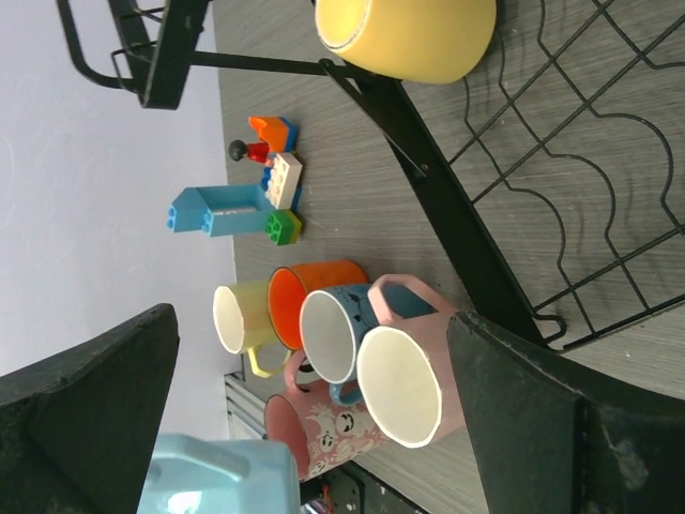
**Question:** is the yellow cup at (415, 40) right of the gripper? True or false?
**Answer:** True

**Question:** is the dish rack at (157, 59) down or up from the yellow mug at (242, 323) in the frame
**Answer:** Up

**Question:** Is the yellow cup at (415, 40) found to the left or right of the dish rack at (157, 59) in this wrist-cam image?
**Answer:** Right

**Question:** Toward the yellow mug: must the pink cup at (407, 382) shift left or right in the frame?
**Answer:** Left

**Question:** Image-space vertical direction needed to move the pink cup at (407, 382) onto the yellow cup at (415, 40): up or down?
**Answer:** Up

